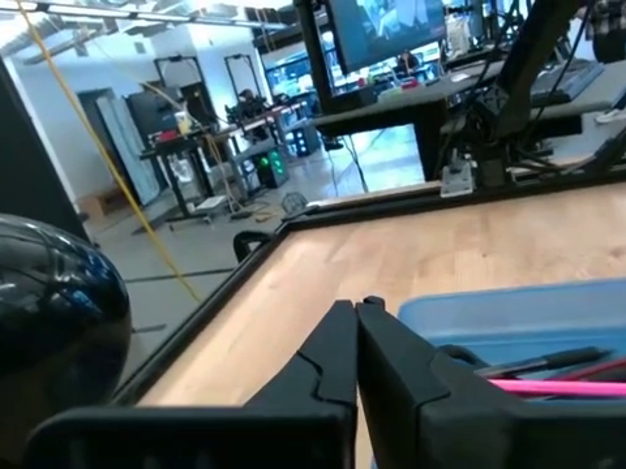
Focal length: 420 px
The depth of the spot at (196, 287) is 3.0 meters.
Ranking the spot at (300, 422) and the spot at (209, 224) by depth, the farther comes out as the spot at (209, 224).
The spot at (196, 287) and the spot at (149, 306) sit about 0.3 meters from each other.
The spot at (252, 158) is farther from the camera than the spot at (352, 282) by 4.4 meters.
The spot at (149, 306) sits 2.9 meters from the camera.
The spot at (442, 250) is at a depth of 0.6 meters.
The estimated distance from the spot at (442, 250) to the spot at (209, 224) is 4.2 meters.
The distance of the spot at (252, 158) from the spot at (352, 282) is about 4.6 meters.
